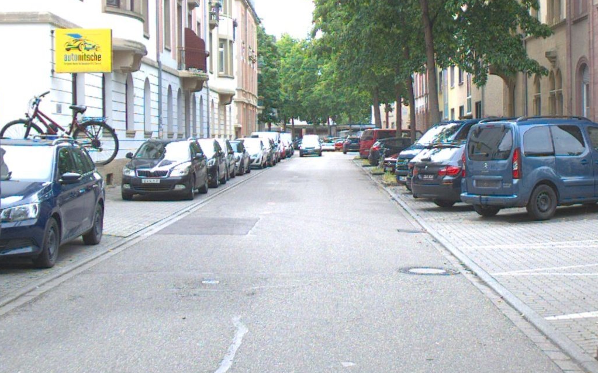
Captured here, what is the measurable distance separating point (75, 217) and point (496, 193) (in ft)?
26.4

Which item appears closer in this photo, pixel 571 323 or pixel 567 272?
pixel 571 323

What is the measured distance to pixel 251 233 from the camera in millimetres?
16459

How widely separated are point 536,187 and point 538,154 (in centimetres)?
58

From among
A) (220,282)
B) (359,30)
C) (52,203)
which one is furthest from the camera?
(359,30)

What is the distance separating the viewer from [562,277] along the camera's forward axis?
34.6 feet

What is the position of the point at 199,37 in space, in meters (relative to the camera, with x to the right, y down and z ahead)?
(-5.24, -7.50, 49.89)

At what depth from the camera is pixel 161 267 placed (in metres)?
11.8

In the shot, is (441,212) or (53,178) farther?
(441,212)

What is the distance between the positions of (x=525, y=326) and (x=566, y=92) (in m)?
26.1

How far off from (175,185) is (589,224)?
10580mm

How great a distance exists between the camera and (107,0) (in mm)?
29857

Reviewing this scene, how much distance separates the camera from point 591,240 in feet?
45.8

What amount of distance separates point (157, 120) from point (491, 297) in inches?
1120

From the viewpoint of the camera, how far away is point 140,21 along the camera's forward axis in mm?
29589

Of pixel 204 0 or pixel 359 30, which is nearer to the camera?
pixel 359 30

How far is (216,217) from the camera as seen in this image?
19.5 metres

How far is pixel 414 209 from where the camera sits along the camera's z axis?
21161 millimetres

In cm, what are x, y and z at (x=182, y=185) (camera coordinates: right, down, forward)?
(-283, -2, 2318)

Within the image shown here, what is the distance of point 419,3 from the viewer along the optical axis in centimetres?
3223

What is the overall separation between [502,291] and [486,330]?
7.06 feet

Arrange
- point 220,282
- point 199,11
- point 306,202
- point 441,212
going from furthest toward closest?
point 199,11 > point 306,202 > point 441,212 > point 220,282

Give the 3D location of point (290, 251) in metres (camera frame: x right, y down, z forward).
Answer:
(-0.12, 0.89, 13.60)
